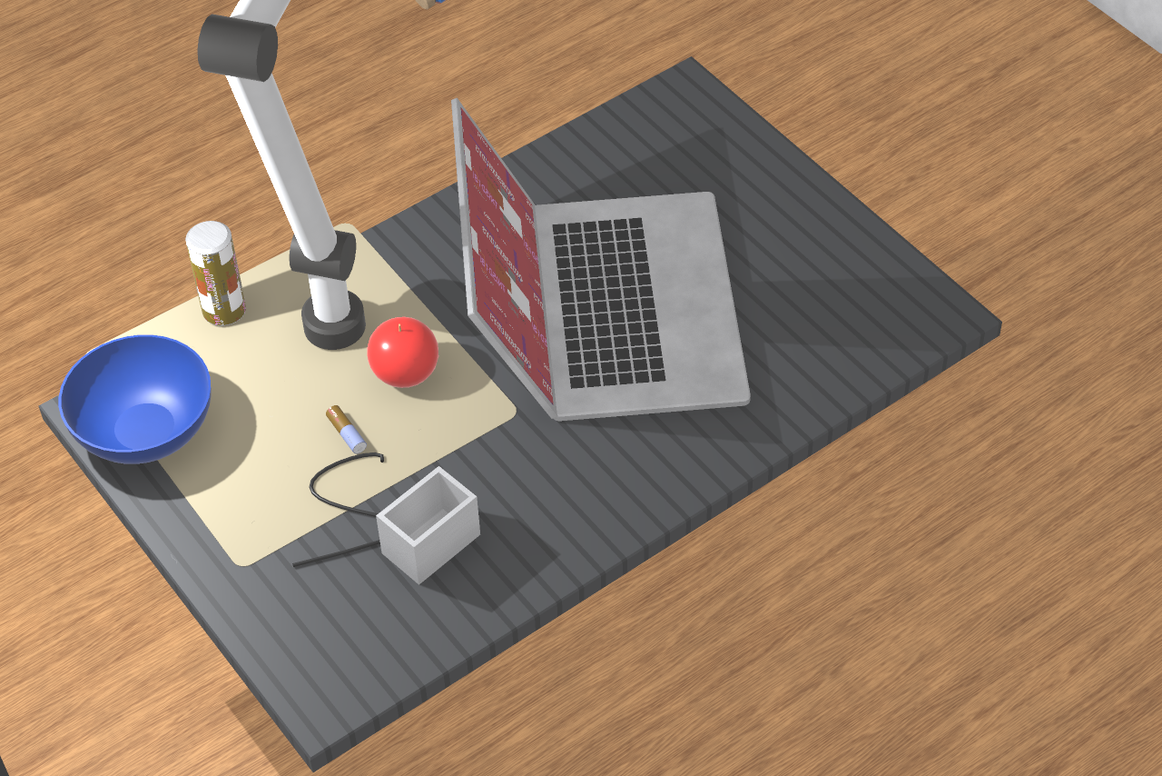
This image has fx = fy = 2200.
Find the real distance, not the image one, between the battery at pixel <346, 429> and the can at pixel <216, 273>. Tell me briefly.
Close to 0.25 m.

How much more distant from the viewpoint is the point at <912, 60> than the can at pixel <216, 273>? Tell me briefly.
The point at <912, 60> is farther by 1.31 m.

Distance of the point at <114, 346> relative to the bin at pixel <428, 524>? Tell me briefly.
It comes to 0.43 m.

